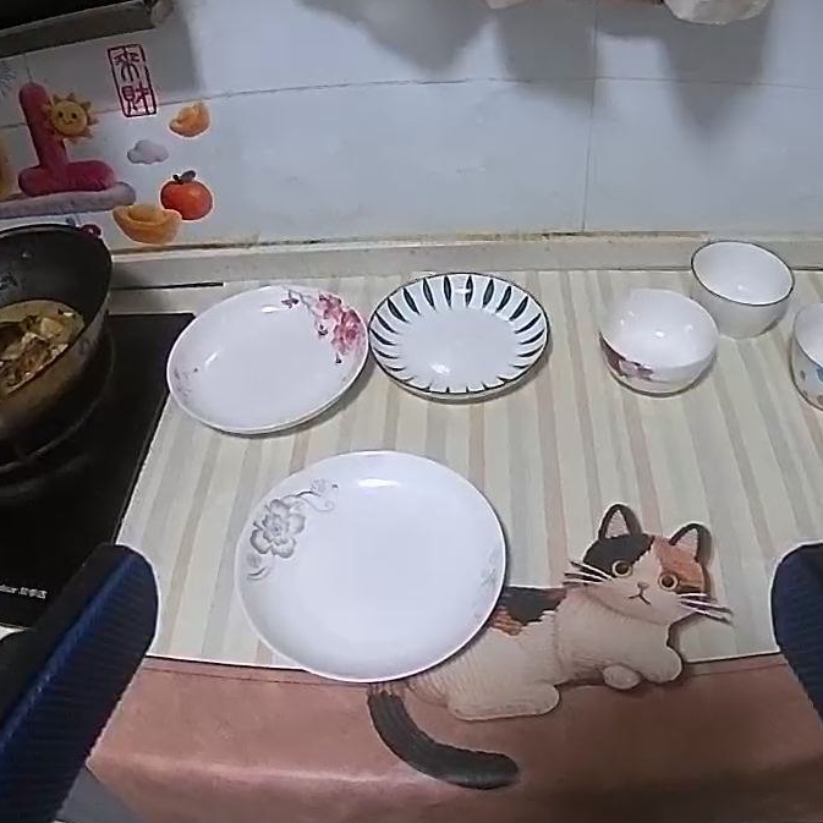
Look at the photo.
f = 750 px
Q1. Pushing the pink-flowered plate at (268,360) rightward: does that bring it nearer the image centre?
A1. yes

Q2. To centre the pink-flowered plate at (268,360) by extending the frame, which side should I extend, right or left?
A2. left

